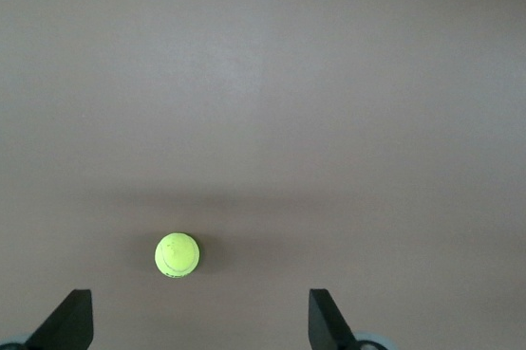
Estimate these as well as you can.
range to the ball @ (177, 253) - 53.0 centimetres
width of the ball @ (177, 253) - 6.3 centimetres
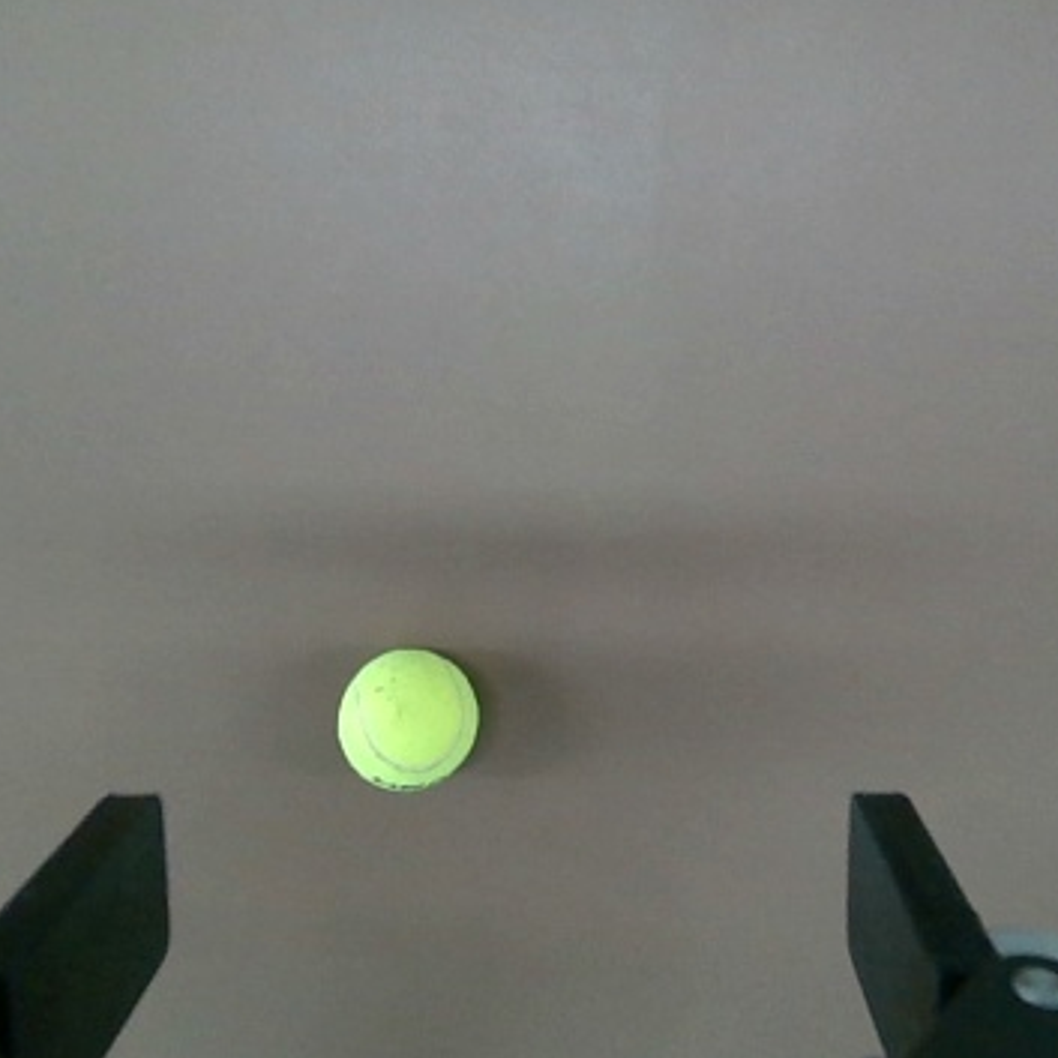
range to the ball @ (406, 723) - 53.3 centimetres
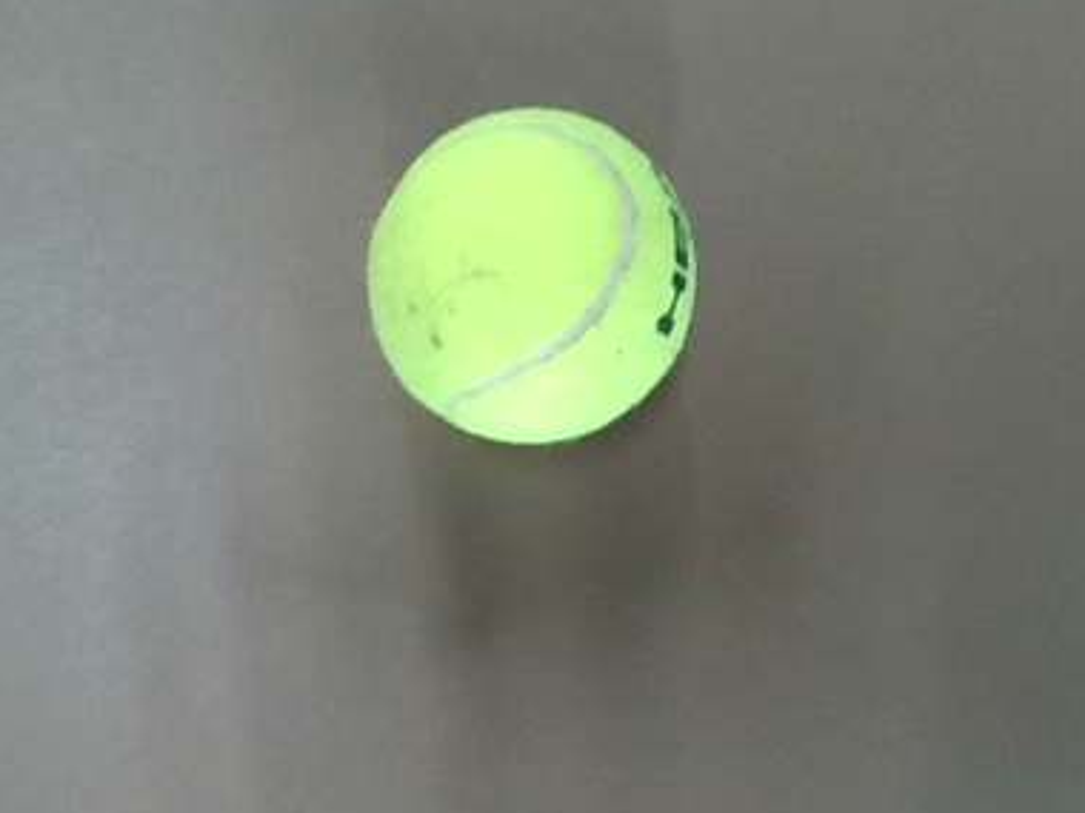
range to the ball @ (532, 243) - 20.0 centimetres
